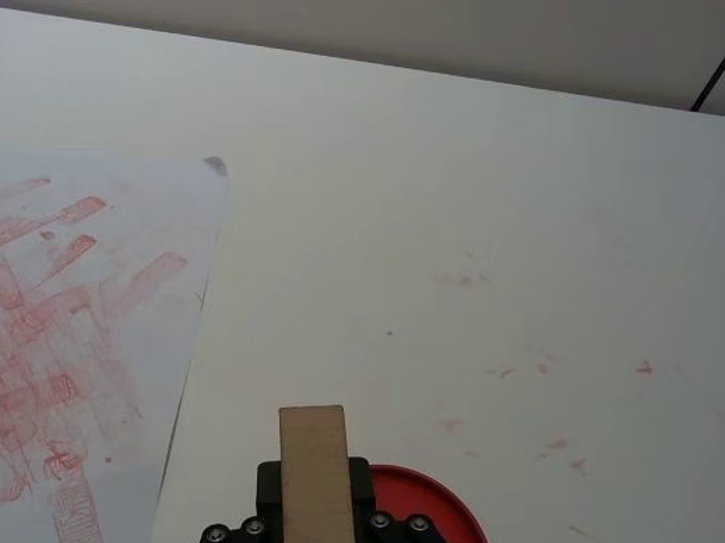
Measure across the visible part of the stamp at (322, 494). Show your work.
Actual span ≈ 1.8 cm
Edge pixels: (283, 496), (351, 493)
Apparent span = √((351 − 283)² + (496 − 493)²) = 68 px
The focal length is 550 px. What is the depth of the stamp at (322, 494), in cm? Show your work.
Distance from the camera = focal length × actual span ÷ apparent span = 550 × 1.8 ÷ 68 = 14.6 cm
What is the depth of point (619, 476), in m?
0.20
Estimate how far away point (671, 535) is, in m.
0.19
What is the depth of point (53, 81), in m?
0.32
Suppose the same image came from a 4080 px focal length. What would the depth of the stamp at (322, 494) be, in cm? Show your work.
Distance from the camera = focal length × actual span ÷ apparent span = 4080 × 1.8 ÷ 68 = 108.0 cm
